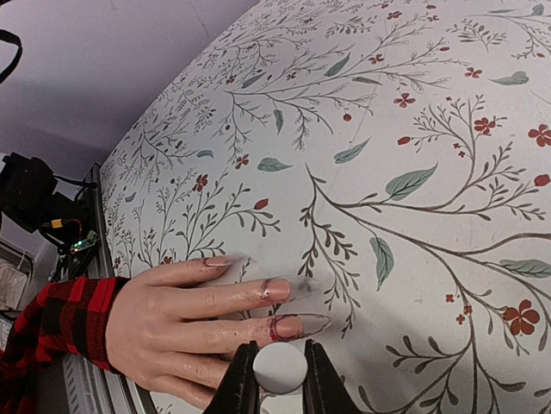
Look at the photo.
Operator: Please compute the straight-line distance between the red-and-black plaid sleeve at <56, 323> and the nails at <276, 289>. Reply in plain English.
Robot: My estimate is 21.2 cm.
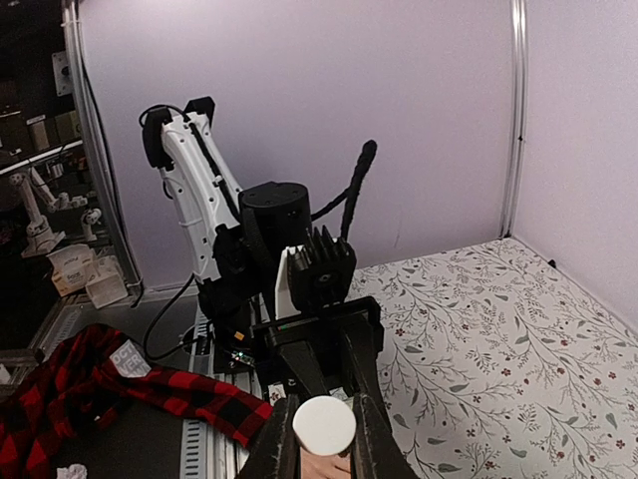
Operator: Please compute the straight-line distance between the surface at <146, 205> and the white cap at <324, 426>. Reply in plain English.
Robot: My estimate is 74.2 cm.
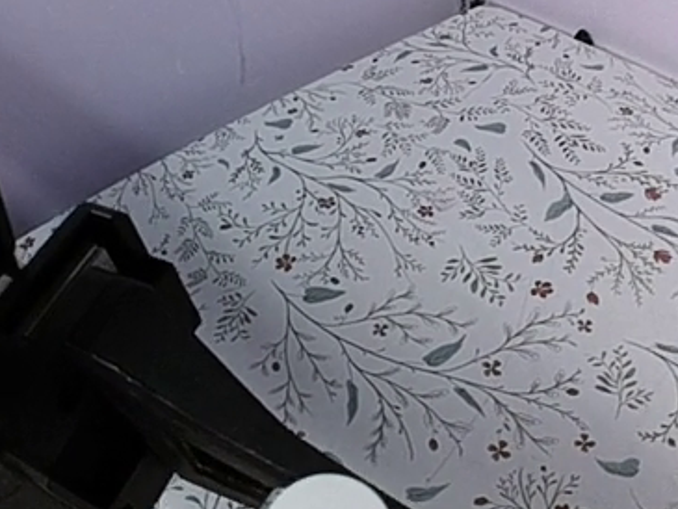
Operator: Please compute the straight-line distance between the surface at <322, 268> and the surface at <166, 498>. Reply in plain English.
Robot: My estimate is 21.9 cm.
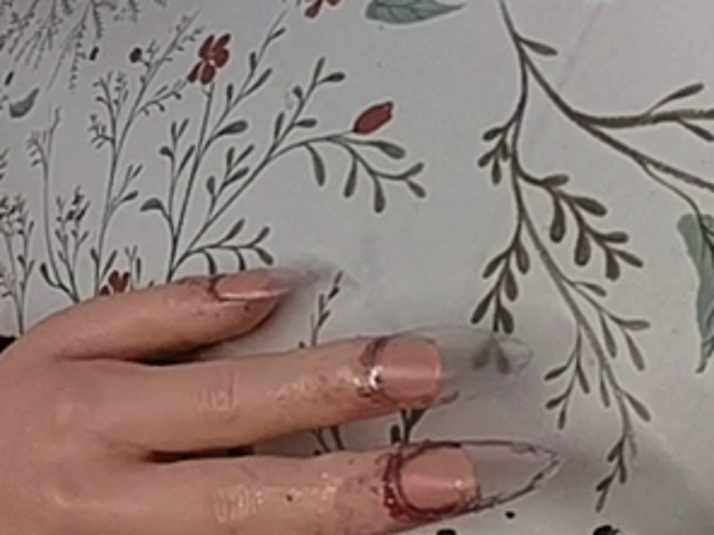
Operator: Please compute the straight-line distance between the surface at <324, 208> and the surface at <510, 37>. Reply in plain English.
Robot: My estimate is 5.7 cm.
